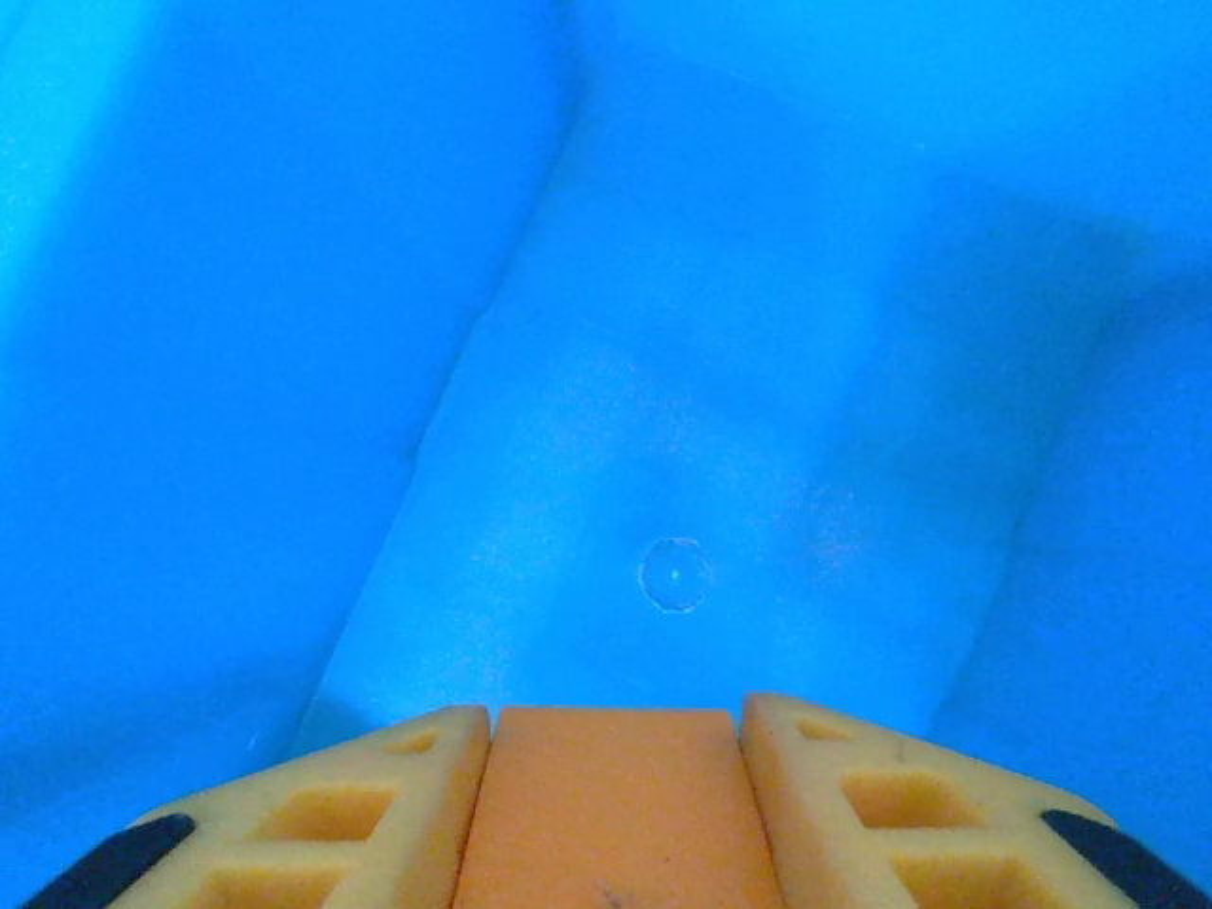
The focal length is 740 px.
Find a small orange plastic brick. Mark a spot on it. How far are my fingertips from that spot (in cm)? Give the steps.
Where the fingertips would meet: pixel (616, 735), depth ≈ 9.3 cm
Small orange plastic brick: pixel (616, 836), depth ≈ 7.3 cm
Forward = object depth − fingertip depth = 7.3 − 9.3 = -2.0 cm
Right of the fingertips ≈ 0.0 cm
Down from the fingertips ≈ 0.2 cm
Total distance = √(forward² + right² + down²) = √((-2.0)² + 0.0² + 0.2²) = 2.0 cm
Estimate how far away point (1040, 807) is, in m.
0.063
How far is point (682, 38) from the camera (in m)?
0.163
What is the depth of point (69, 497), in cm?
7.7
